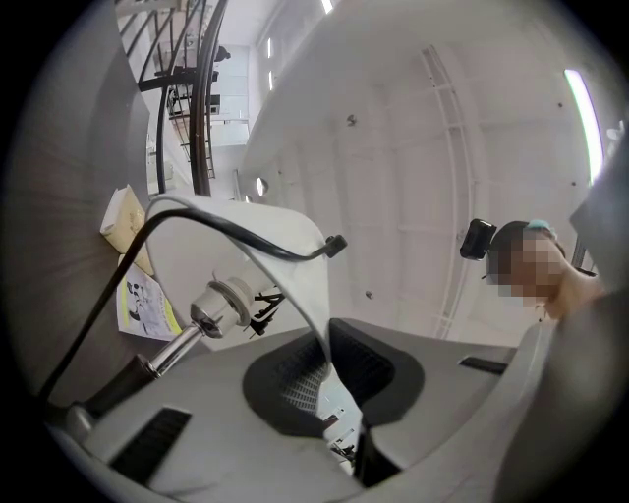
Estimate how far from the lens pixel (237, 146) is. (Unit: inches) Roughly 157.0 in
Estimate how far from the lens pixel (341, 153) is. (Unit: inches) Roughly 92.2 in
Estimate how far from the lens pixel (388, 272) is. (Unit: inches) Roughly 99.5 in
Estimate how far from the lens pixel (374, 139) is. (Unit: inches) Roughly 73.5 in
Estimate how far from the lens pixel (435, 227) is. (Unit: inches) Roughly 68.1 in
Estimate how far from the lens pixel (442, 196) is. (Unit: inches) Roughly 60.6 in
